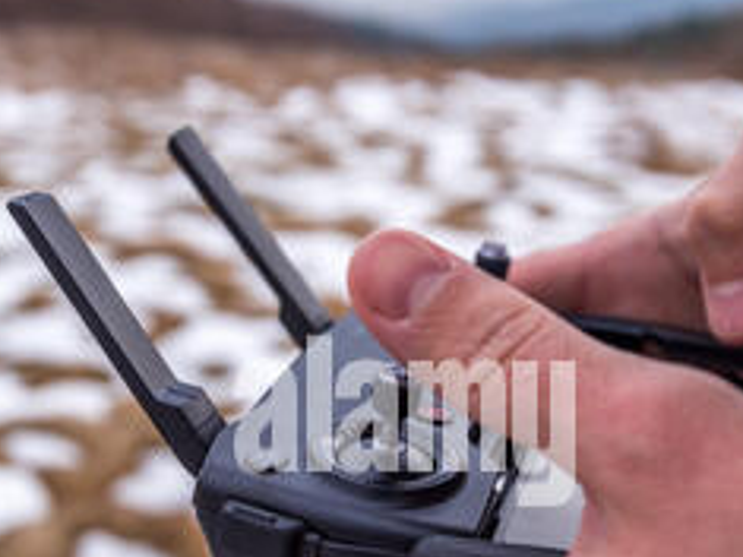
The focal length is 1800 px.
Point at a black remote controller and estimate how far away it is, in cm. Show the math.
Position in the image: (358, 447)
Edges: (11, 207), (573, 523)
Apparent size = √((573 - 11)² + (523 - 207)²) = 645 px
Actual size ≈ 12.5 cm
Distance from the camera = focal length × actual size / apparent size = 1800 × 12.5 / 645 = 34.9 cm
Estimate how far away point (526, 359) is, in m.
0.317
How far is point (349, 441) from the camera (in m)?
0.359
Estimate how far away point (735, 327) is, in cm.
43.5
